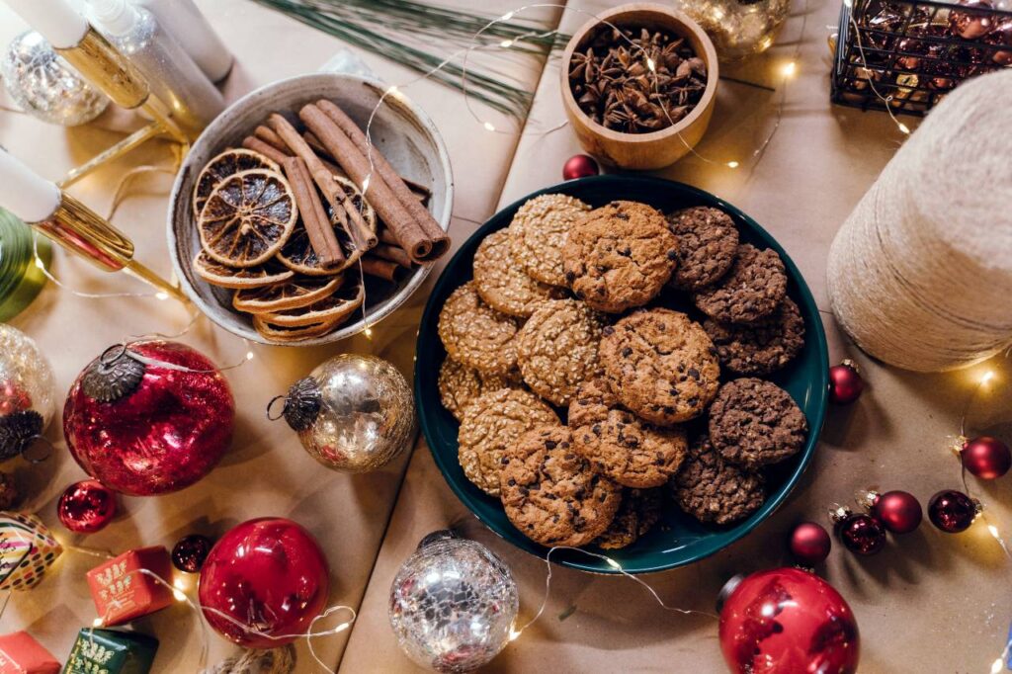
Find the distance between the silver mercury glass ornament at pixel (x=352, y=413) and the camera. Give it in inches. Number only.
25
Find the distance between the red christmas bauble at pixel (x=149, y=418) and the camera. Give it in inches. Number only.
25
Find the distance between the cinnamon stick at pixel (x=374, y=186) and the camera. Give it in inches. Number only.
26
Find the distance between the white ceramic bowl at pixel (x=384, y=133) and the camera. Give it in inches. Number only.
28
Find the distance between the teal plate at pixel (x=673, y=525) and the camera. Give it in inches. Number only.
26
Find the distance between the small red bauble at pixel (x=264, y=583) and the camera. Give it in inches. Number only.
25
